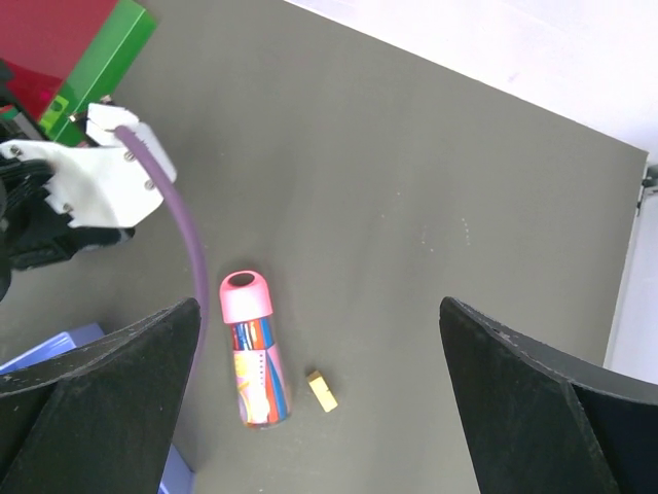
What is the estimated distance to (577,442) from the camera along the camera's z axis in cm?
6.9

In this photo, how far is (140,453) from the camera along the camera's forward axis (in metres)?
0.101

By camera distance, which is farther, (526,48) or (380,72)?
(380,72)

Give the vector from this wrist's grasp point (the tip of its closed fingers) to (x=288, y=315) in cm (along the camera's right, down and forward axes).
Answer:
(-3.5, 4.2, 23.7)

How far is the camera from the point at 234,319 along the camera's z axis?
0.340 m

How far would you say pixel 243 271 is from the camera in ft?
1.185

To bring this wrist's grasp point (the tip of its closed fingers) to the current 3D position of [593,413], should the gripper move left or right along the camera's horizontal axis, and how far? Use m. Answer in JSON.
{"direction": "right", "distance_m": 0.047}

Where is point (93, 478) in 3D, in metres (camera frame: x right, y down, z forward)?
(-0.048, 0.046, 0.081)

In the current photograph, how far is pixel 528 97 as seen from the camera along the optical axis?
43.7cm

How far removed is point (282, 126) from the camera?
389 mm

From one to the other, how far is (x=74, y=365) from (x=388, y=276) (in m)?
0.343

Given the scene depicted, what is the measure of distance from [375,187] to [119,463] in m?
0.348

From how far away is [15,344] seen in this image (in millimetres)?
338

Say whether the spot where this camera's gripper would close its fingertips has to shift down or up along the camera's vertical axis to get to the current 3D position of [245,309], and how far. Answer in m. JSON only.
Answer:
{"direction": "down", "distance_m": 0.029}

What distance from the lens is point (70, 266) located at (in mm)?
348

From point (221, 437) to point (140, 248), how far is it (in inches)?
7.43

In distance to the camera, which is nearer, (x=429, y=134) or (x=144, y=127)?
(x=144, y=127)

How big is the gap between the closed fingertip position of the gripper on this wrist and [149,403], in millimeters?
65

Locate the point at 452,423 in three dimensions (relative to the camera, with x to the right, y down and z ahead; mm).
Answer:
(129, 180, 418)

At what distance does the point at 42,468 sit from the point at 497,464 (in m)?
0.098

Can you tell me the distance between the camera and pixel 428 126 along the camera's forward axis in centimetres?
41.9

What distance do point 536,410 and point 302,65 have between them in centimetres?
38.5

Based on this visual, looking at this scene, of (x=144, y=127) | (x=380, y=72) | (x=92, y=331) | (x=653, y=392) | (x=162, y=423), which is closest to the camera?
(x=653, y=392)

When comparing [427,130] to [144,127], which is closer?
[144,127]

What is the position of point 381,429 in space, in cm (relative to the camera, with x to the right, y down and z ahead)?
(5.3, 17.9, 40.1)

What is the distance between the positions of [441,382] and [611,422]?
0.379m

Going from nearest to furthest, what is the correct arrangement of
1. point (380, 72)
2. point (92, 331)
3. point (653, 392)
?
point (653, 392) < point (92, 331) < point (380, 72)
